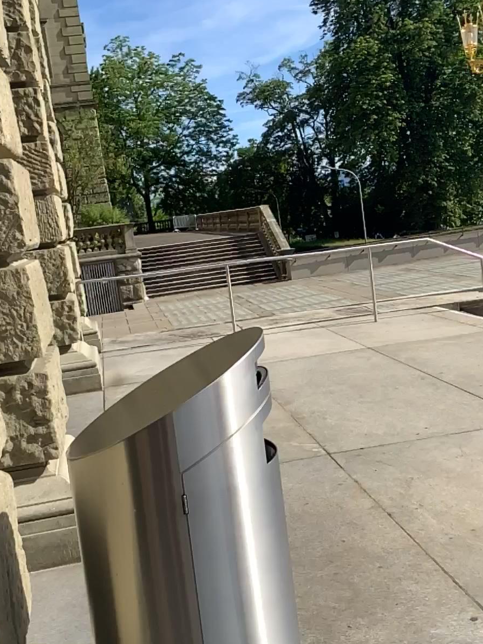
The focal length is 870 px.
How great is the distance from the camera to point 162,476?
1891mm

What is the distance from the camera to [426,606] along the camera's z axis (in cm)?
325

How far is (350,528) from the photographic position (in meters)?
4.08

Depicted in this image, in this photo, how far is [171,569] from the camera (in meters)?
1.91

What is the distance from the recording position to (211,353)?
2129mm

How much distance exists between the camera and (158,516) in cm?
190

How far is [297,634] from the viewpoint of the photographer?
3.16 metres

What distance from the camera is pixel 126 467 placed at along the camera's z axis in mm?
1881
